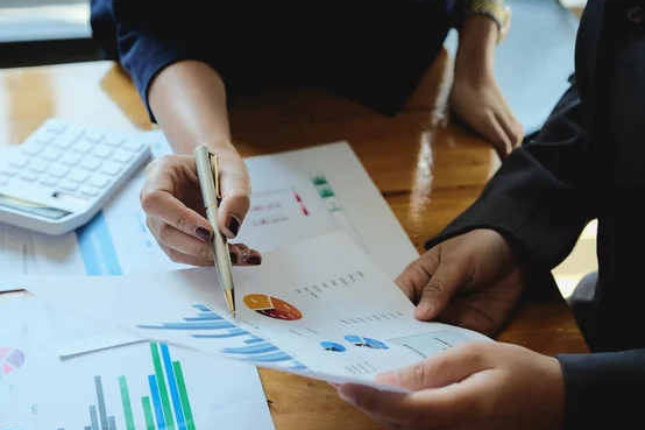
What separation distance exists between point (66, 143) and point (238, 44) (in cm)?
25

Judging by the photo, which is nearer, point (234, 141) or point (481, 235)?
point (481, 235)

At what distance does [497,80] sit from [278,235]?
19.7 inches

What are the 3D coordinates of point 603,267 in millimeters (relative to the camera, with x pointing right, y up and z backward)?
(293, -55, -742)

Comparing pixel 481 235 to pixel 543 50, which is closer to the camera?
pixel 481 235

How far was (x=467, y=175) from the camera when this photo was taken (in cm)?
86

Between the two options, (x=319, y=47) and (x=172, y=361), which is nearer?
(x=172, y=361)

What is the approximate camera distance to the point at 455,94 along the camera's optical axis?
0.96 m

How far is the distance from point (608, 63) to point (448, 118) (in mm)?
291

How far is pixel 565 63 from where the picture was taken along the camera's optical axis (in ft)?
3.64

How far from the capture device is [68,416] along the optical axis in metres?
0.55

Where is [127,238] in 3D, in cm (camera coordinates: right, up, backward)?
(-20, -2, -73)

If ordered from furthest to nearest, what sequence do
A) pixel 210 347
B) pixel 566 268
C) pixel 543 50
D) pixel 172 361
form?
pixel 566 268, pixel 543 50, pixel 172 361, pixel 210 347

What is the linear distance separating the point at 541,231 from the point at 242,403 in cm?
36

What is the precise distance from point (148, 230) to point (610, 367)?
17.9 inches

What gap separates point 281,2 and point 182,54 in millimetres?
151

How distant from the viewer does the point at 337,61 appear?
3.13ft

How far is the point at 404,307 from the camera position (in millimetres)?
646

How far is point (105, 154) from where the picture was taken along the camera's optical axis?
806 mm

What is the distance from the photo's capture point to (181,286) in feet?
1.90

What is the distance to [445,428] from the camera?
0.50m

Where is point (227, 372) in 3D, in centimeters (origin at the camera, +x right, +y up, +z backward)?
(-8, -13, -61)

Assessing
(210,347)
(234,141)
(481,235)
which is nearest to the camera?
(210,347)
